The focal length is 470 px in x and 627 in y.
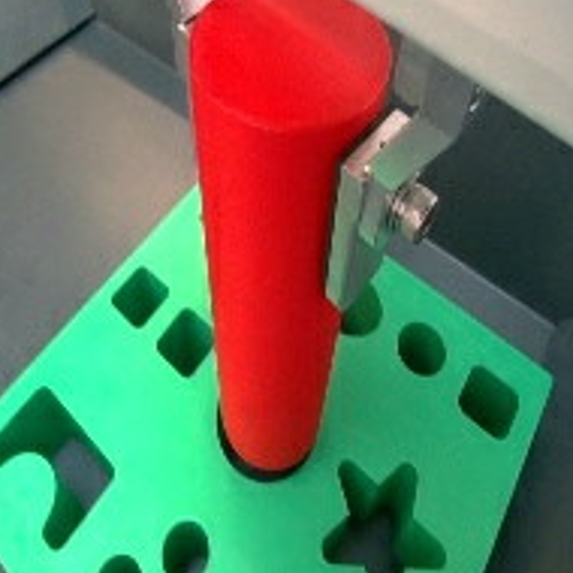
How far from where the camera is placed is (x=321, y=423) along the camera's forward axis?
9.58 inches

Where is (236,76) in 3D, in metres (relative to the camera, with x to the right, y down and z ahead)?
(-0.012, -0.038, 0.114)

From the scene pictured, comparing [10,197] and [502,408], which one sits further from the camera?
[10,197]

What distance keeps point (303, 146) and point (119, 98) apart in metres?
0.384

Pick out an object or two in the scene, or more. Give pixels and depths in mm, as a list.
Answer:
- star cut-out [375,520]: 268 mm

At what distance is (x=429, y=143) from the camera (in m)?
0.103

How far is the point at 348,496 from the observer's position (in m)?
0.254

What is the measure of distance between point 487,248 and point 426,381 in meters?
0.125

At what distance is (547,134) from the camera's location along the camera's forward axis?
29.0cm

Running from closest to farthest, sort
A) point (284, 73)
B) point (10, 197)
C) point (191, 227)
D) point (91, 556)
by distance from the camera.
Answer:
point (284, 73) → point (91, 556) → point (191, 227) → point (10, 197)

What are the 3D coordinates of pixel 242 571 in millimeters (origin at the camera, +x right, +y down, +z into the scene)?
(-20, 97, 209)

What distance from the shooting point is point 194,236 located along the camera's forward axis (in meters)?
0.298

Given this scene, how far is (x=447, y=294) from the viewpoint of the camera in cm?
34.5

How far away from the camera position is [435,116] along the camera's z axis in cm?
10.1

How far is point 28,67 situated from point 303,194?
1.500ft

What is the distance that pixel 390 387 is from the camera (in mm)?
254

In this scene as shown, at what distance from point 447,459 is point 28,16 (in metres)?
0.487

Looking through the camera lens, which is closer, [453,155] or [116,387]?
[116,387]
